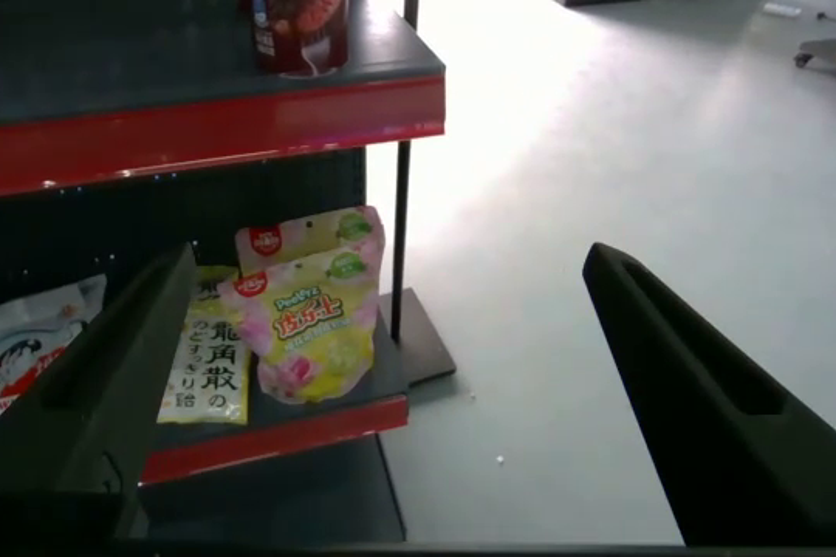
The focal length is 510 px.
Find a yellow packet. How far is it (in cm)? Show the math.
Position in the image: (304, 304)
Edges: (251, 346), (376, 311)
Span in the image = √((376 − 251)² + (346 − 311)²) = 130 px
Real span ≈ 15.5 cm
Depth = focal length × real span / span in the image = 510 × 15.5 / 130 = 60.8 cm
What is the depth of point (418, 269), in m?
1.651
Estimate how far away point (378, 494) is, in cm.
100.5
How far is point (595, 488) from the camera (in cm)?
117.5
